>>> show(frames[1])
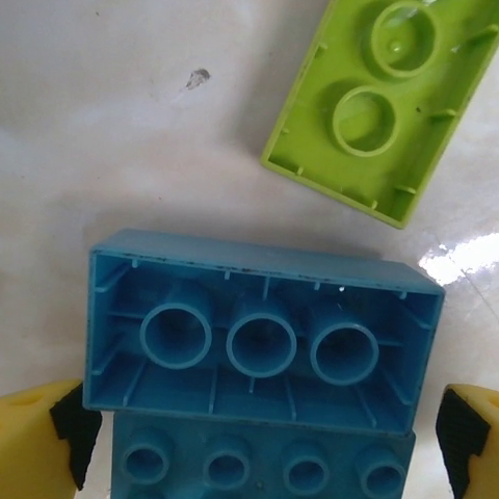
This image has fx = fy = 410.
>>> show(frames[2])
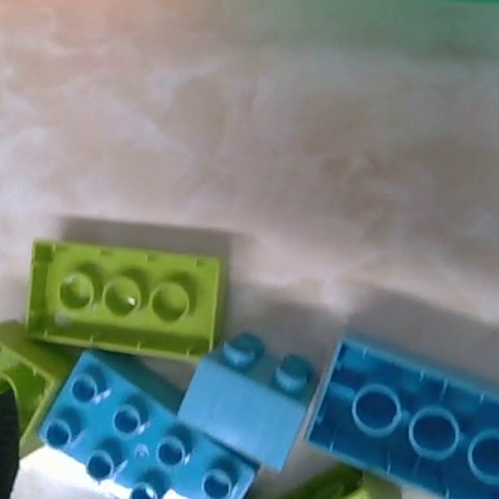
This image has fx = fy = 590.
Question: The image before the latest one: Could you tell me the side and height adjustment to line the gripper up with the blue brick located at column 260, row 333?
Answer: 0.1 cm to the left, then 2.0 cm up

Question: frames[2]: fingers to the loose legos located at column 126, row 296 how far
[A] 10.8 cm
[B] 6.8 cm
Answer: A

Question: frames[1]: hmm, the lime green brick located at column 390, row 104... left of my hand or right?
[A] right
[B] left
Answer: A

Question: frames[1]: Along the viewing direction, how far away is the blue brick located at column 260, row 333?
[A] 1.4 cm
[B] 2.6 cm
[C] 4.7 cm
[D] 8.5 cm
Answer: D

